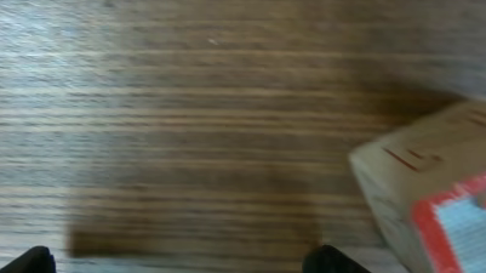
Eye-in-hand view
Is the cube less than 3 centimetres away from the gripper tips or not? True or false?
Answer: false
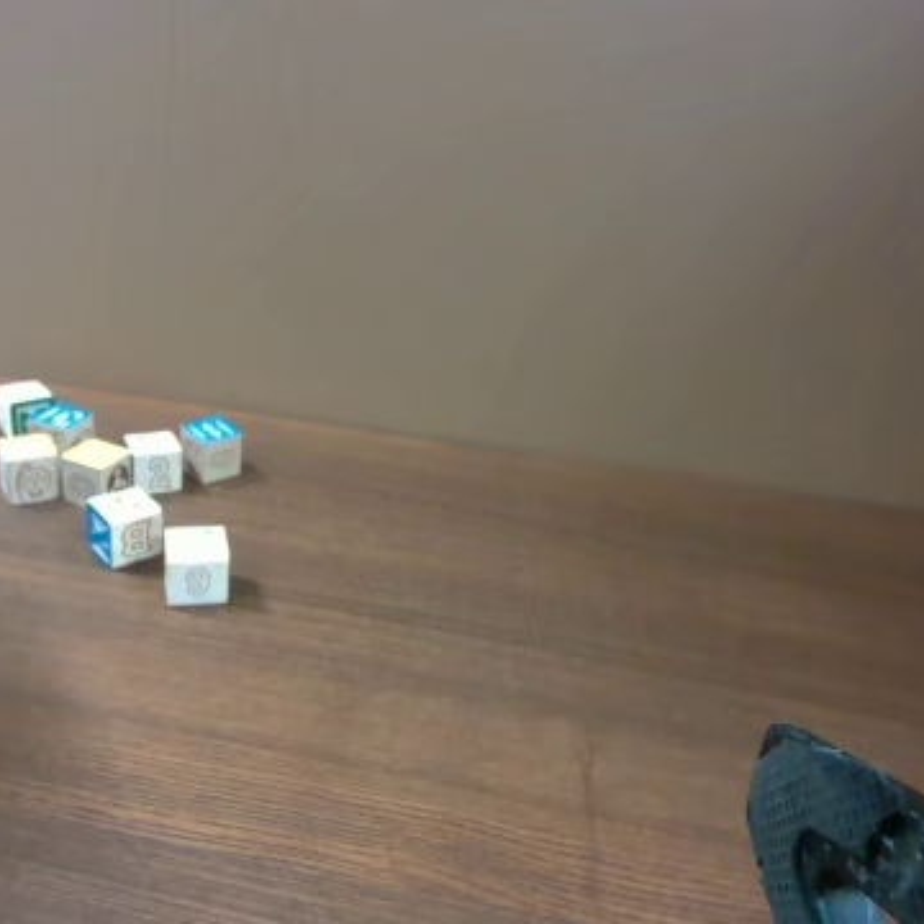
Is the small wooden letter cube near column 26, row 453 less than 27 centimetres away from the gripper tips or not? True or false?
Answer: false
